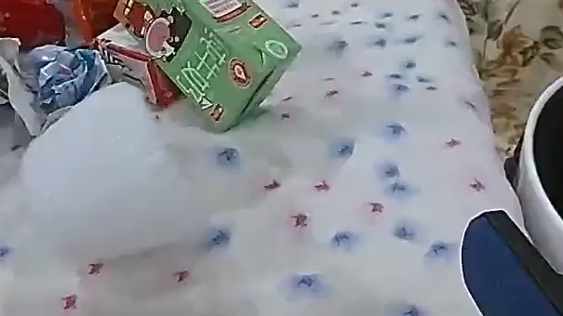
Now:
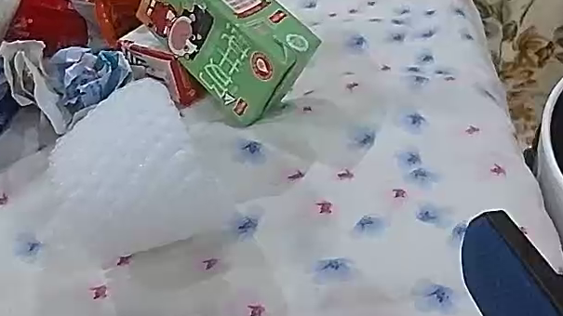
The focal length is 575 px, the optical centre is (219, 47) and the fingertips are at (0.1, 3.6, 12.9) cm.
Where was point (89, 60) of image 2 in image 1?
[65, 59]
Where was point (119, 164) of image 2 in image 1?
[92, 168]
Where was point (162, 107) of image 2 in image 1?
[137, 111]
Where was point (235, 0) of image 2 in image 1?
[215, 3]
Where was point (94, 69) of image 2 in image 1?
[70, 68]
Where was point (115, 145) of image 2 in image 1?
[89, 149]
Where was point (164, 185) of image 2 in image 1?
[137, 192]
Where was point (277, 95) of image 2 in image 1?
[255, 101]
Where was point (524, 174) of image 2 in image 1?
[504, 189]
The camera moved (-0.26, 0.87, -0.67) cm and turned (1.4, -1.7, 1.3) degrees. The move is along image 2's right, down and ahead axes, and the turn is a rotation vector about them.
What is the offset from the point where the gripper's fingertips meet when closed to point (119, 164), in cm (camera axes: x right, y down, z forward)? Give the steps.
Match in image 1: (92, 168)
Lens distortion: too large to triangulate
Estimated depth ≈ 20.4 cm
Right of the camera ≈ -3.6 cm
Down from the camera ≈ 4.3 cm
From the fingertips = (right, down, depth) − fingertips = (-3.6, 4.3, 20.4) − (0.1, 3.6, 12.9) = (-3.7, 0.7, 7.5) cm
Would closing now pinch that exact spot? no
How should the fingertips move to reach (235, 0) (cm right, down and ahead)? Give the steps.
Match in image 1: (215, 3)
Lens distortion: small
Corrected for the turn = (215, 3) rotated by (-1.4, 1.7, -1.3) degrees = (231, 17)
Parallax in y = 17 − 0 = 17 px
Pixels from centre = 17 − 47 = -30 px
Depth = (focal length × move down − pixels from centre × move ahead) ÷ parallax = (575 × 0.87 − (-30) × (-0.67)) ÷ 17 = (500.25 − 20.1) ÷ 17 = 480.15 ÷ 17 = 28.2 cm
Right of the camera = (x − centre x) × depth ÷ focal length = (235 − 219) × 28.2 ÷ 575 = 0.8 cm
Down from the camera = (y − centre y) × depth ÷ focal length = (0 − 47) × 28.2 ÷ 575 = -2.3 cm
From the fingertips = (right, down, depth) − fingertips = (0.8, -2.3, 28.2) − (0.1, 3.6, 12.9) = (0.7, -5.9, 15.3) cm
Would closing now pinch that exact spot? no
